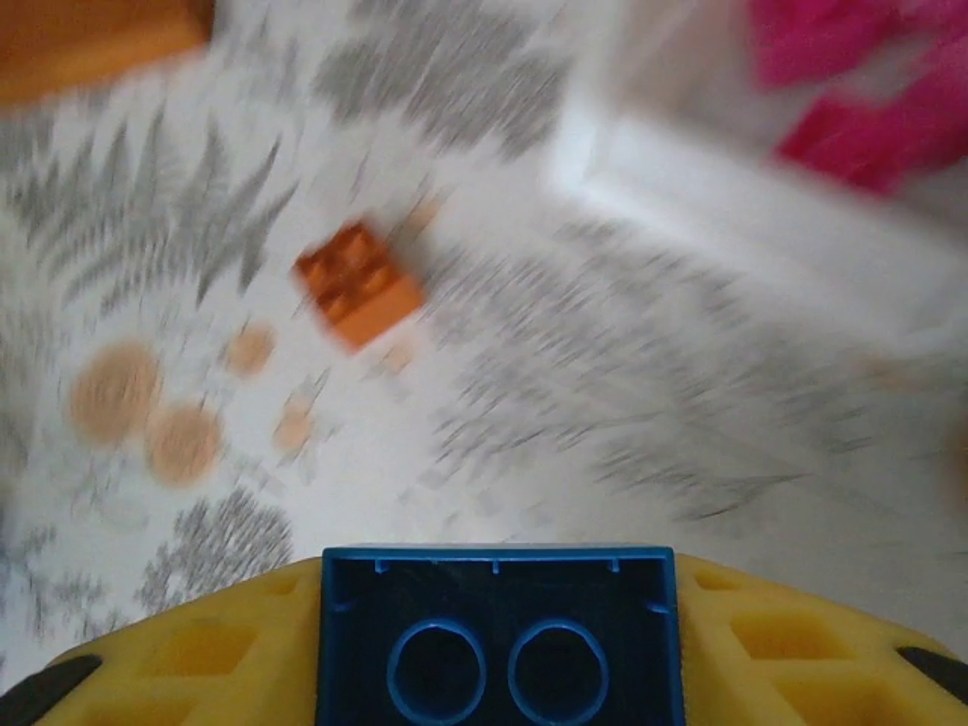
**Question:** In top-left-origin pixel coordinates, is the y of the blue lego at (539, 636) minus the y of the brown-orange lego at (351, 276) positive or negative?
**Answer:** positive

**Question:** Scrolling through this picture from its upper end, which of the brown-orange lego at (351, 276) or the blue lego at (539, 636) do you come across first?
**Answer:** the brown-orange lego

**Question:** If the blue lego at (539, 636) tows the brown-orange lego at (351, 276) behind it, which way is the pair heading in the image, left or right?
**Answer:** right

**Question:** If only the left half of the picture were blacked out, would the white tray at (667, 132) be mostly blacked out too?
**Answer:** no

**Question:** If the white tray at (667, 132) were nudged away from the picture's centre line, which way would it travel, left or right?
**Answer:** right

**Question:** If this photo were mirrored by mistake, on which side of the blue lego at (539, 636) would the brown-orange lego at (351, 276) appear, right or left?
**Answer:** right

